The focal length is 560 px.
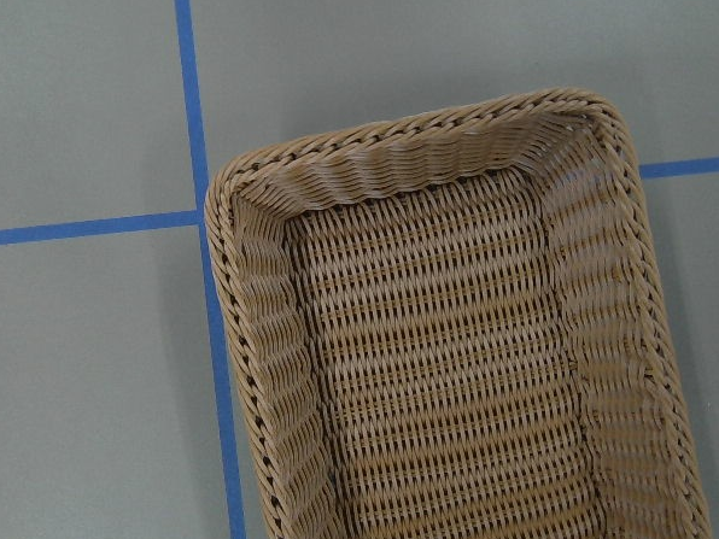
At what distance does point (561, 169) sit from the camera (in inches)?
14.08

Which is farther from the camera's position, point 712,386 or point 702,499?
point 712,386

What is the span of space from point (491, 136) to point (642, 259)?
11.3 cm

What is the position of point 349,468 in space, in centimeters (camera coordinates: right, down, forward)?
(-0.7, 13.1, 36.8)

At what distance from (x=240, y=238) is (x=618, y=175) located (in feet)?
0.720

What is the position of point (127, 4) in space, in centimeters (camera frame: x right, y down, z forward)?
(-15.7, -18.0, 37.7)

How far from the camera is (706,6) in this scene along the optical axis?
1.287 ft

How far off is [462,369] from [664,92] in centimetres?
23.9

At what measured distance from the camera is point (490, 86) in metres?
0.385

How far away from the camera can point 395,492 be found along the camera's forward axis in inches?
14.50

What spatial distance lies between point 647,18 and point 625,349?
0.233 metres

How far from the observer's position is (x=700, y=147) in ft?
1.281

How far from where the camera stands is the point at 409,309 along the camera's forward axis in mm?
374

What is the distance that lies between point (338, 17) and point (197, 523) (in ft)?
1.169

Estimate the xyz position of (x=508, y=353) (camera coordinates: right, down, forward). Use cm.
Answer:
(9.9, 5.6, 37.4)

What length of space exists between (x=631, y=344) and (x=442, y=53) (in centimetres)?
22.5

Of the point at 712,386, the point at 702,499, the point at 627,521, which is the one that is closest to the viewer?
the point at 702,499

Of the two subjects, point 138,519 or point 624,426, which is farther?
point 138,519

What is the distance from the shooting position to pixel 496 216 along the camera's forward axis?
0.375m

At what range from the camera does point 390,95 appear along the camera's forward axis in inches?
15.07

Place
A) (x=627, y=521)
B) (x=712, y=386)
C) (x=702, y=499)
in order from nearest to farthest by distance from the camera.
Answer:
(x=702, y=499) < (x=627, y=521) < (x=712, y=386)

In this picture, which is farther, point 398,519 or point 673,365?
point 398,519

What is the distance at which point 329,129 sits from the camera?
0.381 meters
